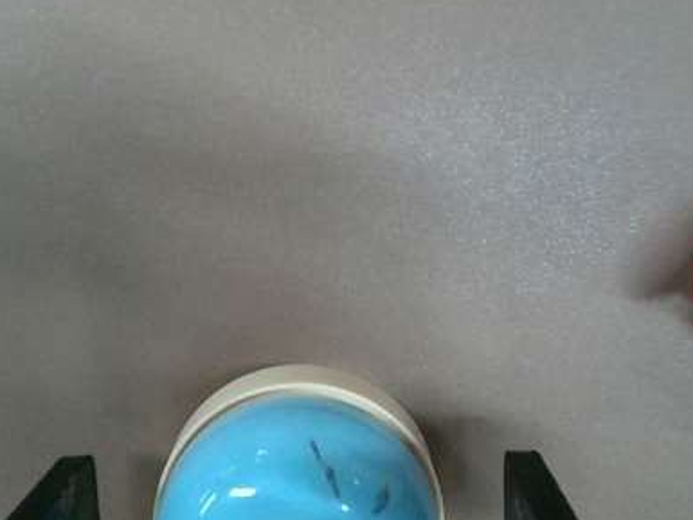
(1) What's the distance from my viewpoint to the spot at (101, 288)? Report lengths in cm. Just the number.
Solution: 15.8
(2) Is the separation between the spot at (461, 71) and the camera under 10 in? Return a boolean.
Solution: True
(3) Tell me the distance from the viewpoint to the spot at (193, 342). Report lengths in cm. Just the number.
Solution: 16.1
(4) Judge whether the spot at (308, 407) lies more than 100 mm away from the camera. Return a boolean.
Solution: True
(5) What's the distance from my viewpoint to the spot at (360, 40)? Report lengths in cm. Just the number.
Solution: 15.3
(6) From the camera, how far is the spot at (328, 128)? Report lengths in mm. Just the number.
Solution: 156
